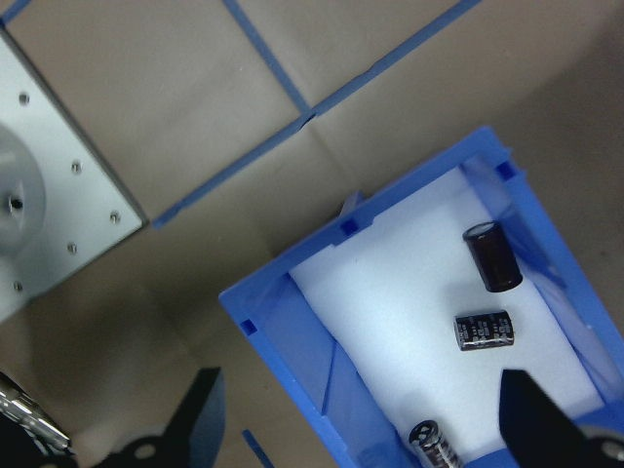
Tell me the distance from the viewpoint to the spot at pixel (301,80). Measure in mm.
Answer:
It's 396mm away.
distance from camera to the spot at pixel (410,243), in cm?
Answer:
I'd estimate 38.9cm.
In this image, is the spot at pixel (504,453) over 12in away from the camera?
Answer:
Yes.
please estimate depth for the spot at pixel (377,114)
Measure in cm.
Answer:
I'd estimate 39.3cm.
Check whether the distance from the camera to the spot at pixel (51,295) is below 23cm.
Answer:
No.
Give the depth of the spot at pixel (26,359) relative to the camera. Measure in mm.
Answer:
That's 489mm.
